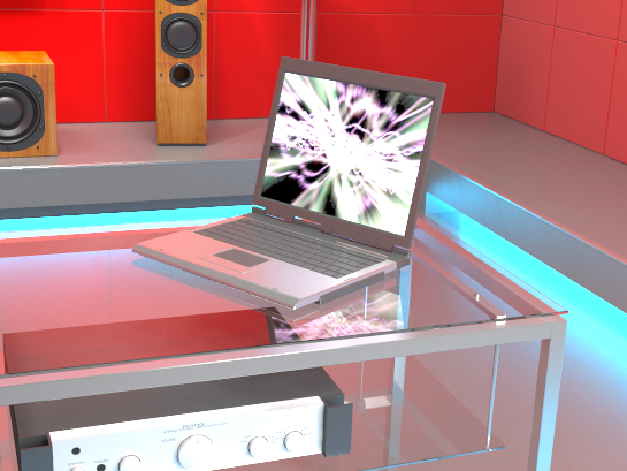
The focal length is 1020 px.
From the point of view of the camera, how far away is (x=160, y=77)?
418 centimetres

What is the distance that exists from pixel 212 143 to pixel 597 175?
5.28ft

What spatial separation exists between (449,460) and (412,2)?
310cm

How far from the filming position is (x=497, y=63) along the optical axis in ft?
17.2

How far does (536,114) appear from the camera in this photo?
492 cm

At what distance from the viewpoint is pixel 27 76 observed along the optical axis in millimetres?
3914

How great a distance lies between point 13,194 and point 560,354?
283 cm

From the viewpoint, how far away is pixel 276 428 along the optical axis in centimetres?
139

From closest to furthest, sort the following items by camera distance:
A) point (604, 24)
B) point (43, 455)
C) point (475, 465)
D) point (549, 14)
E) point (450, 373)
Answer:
point (43, 455) < point (475, 465) < point (450, 373) < point (604, 24) < point (549, 14)

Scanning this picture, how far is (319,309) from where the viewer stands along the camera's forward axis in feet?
4.65

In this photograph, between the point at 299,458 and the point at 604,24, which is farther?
the point at 604,24

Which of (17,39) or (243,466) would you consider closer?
(243,466)

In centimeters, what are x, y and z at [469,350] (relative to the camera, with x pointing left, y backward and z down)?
(-46, -299, 34)

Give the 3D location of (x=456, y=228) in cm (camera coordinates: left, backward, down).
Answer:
(-59, -416, -3)

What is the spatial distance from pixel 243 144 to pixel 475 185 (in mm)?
1050

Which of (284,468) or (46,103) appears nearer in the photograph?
(284,468)

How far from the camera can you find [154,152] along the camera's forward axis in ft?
13.7

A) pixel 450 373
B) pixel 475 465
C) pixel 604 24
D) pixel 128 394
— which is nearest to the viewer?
pixel 128 394

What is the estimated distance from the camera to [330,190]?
168 centimetres

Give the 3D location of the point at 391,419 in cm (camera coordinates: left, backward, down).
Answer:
(-12, -156, 28)

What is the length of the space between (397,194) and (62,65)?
10.7 ft

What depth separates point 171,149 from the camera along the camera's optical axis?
4231mm

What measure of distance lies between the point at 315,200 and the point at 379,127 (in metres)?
0.17
